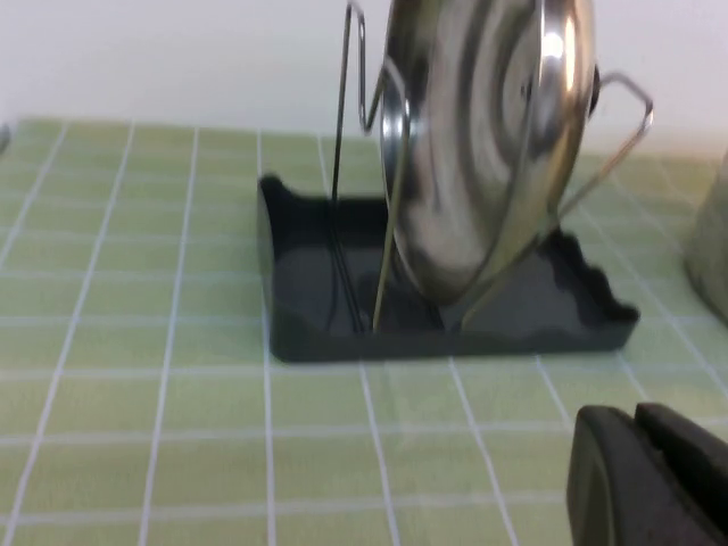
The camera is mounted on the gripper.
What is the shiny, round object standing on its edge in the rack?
A metal lid or pan

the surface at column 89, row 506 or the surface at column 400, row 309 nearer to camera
the surface at column 89, row 506

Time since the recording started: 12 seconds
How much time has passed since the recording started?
12 seconds

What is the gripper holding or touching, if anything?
The gripper does not appear to be holding or touching anything.

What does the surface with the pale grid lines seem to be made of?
It seems to be made of green tiles with light grout between them.

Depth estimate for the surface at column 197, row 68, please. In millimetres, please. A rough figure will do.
592 millimetres

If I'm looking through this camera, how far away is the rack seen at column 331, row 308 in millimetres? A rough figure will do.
421 millimetres

